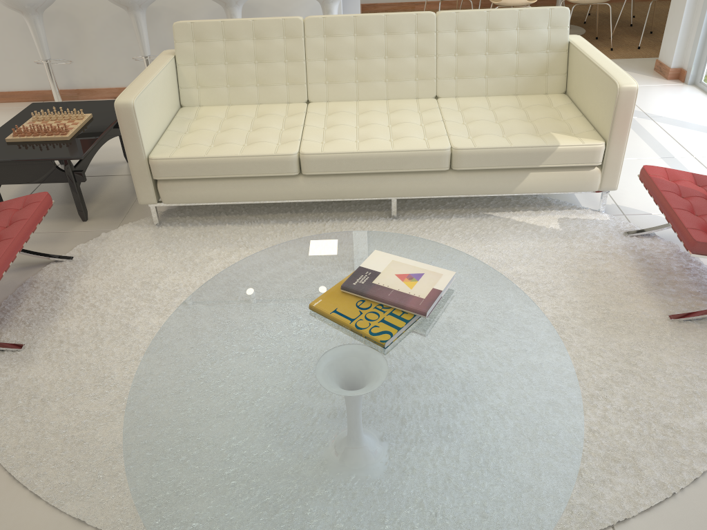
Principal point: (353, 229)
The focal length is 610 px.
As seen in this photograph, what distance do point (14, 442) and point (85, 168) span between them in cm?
178

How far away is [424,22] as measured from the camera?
11.8ft

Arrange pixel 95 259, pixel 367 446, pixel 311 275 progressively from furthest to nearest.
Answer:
pixel 95 259
pixel 311 275
pixel 367 446

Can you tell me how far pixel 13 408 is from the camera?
2291 millimetres

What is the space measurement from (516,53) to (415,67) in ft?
1.97

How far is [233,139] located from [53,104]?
58.9 inches

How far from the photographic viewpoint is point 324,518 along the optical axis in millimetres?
1429

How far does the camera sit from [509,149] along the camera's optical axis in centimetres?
310

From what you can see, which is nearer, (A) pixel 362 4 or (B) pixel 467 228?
(B) pixel 467 228

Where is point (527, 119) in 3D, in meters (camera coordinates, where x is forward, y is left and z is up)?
(3.43, -0.97, 0.61)

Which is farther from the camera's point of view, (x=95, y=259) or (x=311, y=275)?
(x=95, y=259)

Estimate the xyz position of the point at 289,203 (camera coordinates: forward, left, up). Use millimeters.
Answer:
(3567, 373, 150)

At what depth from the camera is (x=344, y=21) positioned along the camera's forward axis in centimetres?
361

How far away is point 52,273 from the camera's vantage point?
3038 mm

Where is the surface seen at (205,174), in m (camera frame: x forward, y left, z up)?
(3.18, 0.77, 0.28)

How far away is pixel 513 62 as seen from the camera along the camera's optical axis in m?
3.65

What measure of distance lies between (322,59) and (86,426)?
240 cm

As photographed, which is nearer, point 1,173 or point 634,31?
point 1,173

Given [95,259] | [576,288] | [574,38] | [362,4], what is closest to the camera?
[576,288]

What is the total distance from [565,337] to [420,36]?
6.56 ft

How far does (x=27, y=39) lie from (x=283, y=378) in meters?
4.57

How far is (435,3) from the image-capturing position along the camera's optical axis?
787 cm

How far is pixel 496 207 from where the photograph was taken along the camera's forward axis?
3.44 m
